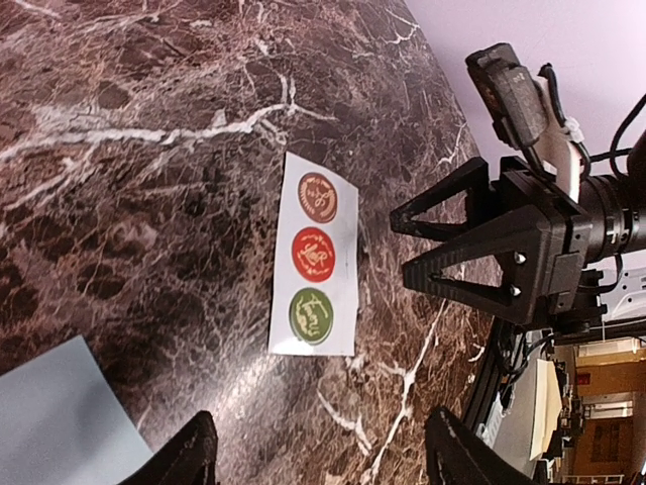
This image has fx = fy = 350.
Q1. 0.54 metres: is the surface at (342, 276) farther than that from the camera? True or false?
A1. False.

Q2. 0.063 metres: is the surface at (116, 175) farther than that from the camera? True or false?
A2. True.

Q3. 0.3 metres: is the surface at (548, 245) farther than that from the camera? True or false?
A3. False.

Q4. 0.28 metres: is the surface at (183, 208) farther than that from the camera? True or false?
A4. False.

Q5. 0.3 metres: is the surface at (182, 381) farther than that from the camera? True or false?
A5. False.

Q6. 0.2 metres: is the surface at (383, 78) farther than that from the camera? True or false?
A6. True.

